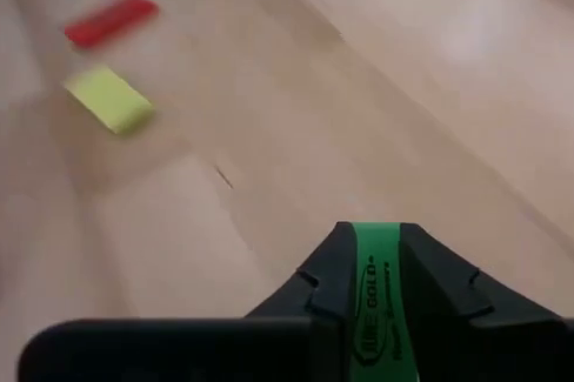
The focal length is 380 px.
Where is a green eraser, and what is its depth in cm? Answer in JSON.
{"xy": [118, 105], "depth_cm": 17.0}
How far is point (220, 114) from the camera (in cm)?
17.1
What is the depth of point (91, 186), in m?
0.153
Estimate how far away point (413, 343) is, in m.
0.087
